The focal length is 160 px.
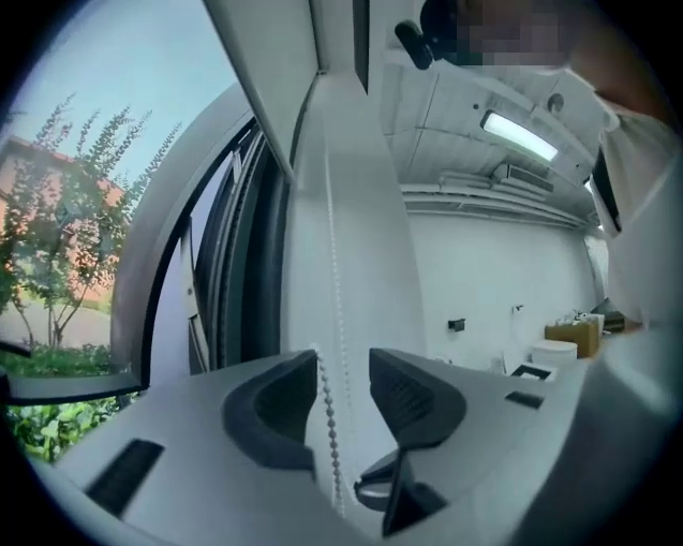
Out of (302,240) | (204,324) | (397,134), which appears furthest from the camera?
(397,134)

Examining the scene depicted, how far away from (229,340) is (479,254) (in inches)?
105.32

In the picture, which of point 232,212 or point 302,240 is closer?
point 232,212

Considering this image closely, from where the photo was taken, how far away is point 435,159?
1.51m

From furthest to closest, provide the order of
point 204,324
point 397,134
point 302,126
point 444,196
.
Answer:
point 444,196
point 397,134
point 302,126
point 204,324

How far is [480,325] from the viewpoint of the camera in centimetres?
159.3

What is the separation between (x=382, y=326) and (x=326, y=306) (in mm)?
90

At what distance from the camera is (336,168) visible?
0.32 meters

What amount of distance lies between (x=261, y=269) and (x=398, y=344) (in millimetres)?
233

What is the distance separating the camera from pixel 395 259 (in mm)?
255

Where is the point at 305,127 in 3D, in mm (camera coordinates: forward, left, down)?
(373, 108, -430)

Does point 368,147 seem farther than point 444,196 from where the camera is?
No

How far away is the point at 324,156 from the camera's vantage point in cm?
32.9

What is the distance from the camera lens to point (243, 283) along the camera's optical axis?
22.0 centimetres

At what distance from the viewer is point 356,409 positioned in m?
0.20

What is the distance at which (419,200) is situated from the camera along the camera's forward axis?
68.52 inches

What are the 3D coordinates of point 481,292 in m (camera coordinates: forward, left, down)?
(1.701, -1.822, 0.254)

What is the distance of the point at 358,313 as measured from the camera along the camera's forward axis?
0.783ft

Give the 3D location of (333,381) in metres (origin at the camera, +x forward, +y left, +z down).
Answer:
(0.216, 0.011, 0.163)

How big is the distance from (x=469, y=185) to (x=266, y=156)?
7.928ft

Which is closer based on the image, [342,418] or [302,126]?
[342,418]

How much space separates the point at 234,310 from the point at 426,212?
2.43 metres

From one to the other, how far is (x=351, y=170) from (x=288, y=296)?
11.25 inches
